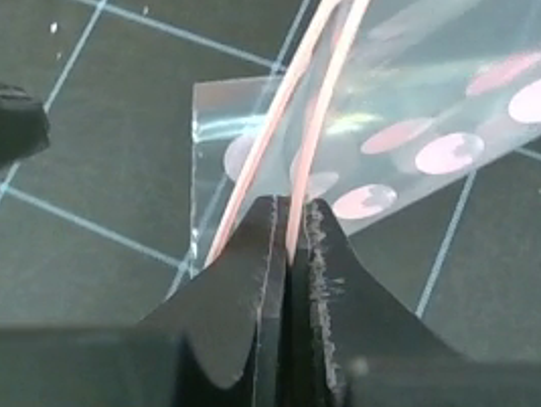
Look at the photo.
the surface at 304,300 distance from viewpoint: 98mm.
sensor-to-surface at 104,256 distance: 389mm.
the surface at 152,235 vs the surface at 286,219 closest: The surface at 286,219.
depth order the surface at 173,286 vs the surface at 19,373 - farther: The surface at 173,286.
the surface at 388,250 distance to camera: 364mm.
